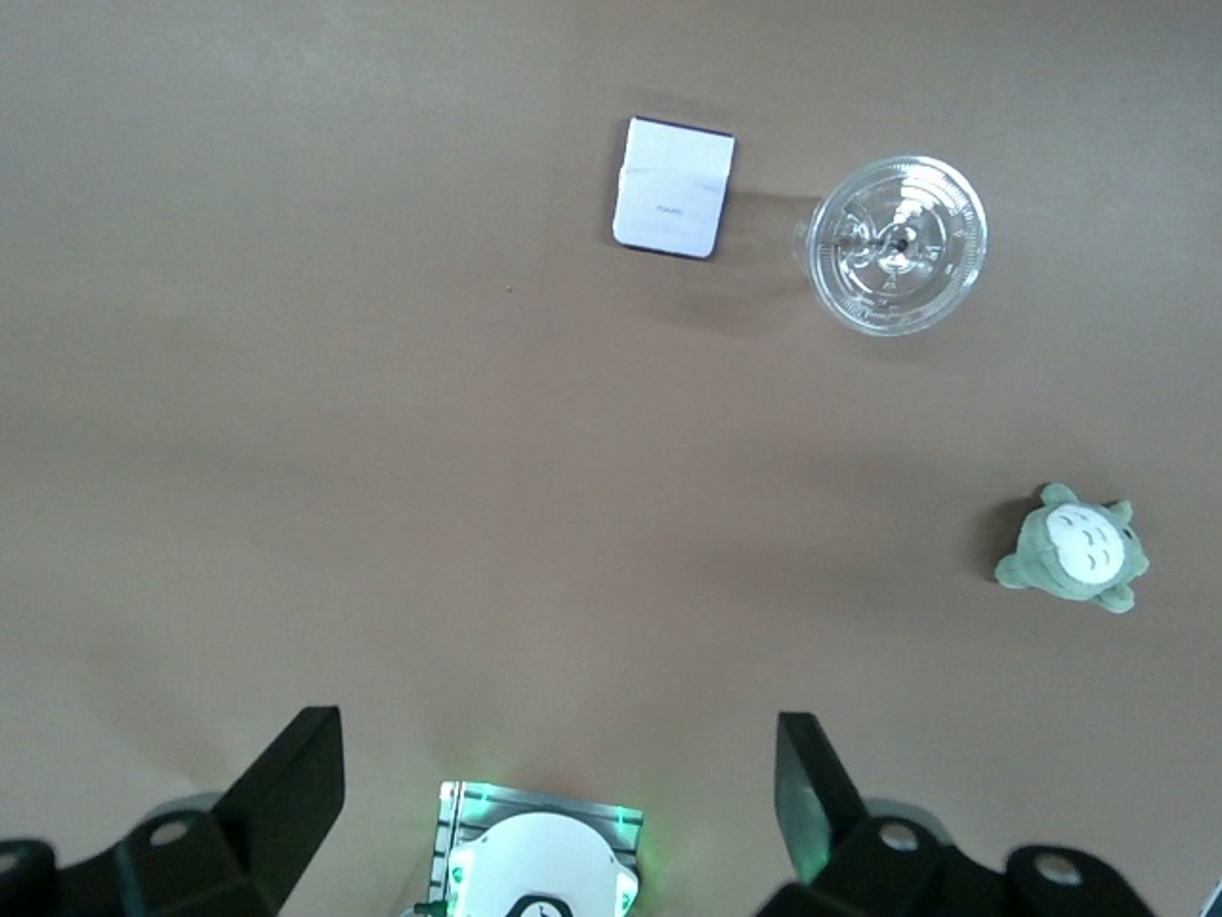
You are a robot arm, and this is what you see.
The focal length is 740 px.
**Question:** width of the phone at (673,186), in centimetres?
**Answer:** It's about 7.6 cm across.

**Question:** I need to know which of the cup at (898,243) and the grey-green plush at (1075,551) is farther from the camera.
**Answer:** The grey-green plush sits farther back.

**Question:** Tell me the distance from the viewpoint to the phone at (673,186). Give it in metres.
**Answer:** Maybe 0.526 m.

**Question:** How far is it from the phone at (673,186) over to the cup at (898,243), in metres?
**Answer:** ~0.179 m

